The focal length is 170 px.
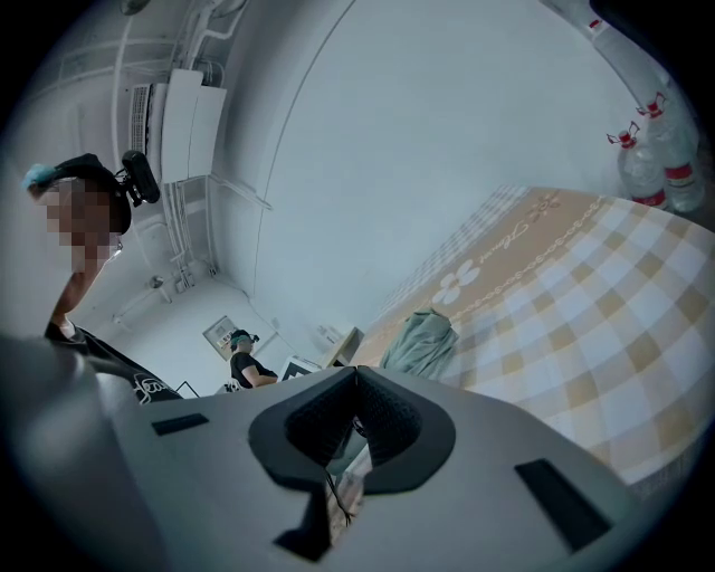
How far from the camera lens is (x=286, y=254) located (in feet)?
4.554

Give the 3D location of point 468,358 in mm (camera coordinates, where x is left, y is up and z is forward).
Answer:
(-192, -133, 248)

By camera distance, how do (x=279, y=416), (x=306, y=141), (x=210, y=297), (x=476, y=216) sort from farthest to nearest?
(x=210, y=297)
(x=306, y=141)
(x=476, y=216)
(x=279, y=416)

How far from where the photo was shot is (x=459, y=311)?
0.371m

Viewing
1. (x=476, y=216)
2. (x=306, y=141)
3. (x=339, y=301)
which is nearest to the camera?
(x=476, y=216)

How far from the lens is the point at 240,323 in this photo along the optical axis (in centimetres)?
198.8

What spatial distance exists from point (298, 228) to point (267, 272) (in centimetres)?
70.4

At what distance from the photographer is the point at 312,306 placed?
157.8 centimetres

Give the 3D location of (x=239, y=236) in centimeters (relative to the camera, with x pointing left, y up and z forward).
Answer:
(127.2, 48.6, 156.3)

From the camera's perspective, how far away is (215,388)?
144.4 centimetres

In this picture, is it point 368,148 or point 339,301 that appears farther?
point 339,301

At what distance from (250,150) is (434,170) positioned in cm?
139.7

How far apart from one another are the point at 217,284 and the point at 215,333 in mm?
749

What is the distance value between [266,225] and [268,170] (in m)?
0.458

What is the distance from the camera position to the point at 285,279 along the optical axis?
1.555 meters

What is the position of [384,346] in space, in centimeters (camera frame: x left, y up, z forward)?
(-9.9, -24.3, 59.8)

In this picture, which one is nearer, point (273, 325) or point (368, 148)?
point (368, 148)

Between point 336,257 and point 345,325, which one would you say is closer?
point 336,257

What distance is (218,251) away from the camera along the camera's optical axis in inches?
76.46

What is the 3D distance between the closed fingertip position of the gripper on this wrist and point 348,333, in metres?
1.465

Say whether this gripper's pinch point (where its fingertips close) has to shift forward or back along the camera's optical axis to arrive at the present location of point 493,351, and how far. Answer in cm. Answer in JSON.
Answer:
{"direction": "forward", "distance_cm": 10.8}

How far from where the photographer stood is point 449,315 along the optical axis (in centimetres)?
39.7

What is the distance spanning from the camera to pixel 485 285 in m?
0.348

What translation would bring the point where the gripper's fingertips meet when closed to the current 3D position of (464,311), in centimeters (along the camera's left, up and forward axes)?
(-25.6, -1.7, 24.9)

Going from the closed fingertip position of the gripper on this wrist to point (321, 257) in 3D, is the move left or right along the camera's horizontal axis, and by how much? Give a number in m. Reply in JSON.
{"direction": "left", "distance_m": 0.274}

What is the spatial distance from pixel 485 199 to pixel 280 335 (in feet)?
8.426

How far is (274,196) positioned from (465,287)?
1.389 metres
